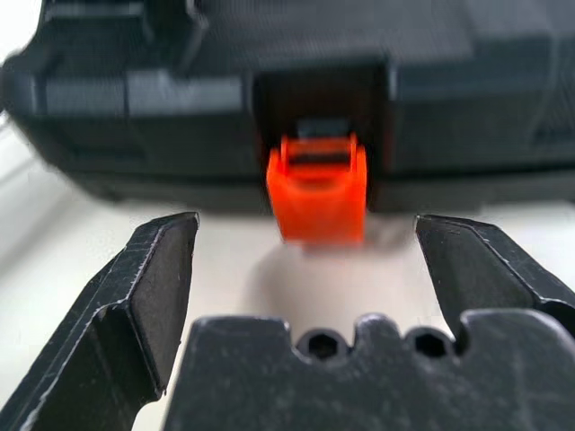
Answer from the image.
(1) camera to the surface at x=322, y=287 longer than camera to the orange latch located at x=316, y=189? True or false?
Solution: True.
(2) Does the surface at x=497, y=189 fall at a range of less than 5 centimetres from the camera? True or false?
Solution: False.
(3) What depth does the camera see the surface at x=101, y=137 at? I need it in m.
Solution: 0.114 metres.
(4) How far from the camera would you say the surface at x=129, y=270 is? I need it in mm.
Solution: 66 millimetres.
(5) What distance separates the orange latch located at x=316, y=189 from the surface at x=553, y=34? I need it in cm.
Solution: 6.7 centimetres.
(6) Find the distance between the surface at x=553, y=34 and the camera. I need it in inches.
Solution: 3.3 inches.
